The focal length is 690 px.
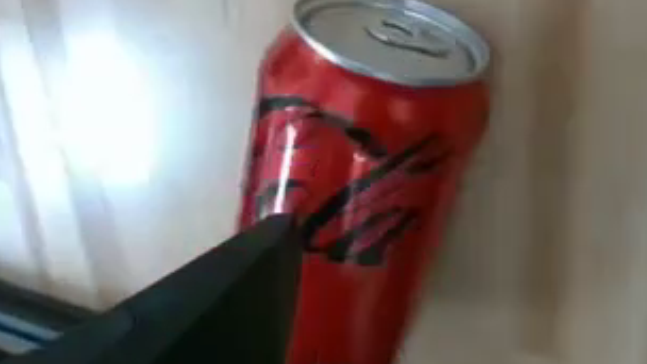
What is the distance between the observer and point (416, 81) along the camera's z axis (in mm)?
157

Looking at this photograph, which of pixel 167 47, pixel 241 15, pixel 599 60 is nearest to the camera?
pixel 599 60

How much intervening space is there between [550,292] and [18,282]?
293 millimetres

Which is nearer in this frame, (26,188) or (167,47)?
(167,47)

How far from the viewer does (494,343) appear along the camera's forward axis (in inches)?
9.91

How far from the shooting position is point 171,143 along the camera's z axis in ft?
0.963

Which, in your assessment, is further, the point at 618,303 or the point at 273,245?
the point at 618,303

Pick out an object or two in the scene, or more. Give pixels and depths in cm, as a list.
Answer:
- red can (358, 216): 16.5 cm

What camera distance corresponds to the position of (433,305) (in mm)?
259

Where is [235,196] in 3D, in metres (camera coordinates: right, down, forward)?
(-0.034, 0.005, 0.288)

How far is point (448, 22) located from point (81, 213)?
21.8cm

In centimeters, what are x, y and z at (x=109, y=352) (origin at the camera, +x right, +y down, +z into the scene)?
(-1.9, 1.5, 6.8)

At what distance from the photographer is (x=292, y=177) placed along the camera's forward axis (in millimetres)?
166

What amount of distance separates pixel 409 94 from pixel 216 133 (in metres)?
0.136

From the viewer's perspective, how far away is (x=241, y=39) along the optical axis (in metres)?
0.252

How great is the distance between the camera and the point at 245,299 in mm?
86

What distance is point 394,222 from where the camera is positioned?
6.61 inches

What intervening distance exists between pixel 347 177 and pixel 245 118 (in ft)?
0.371
